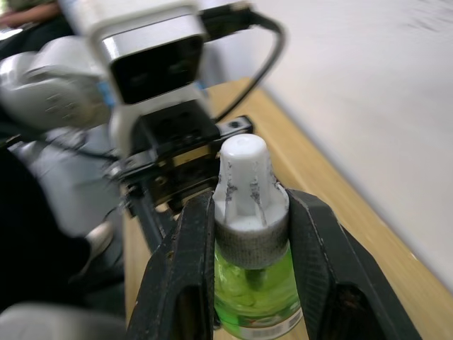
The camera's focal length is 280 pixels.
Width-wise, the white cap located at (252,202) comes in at 2.3 centimetres.
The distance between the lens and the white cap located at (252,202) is 8.3 centimetres.
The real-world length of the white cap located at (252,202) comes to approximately 4.3 centimetres.
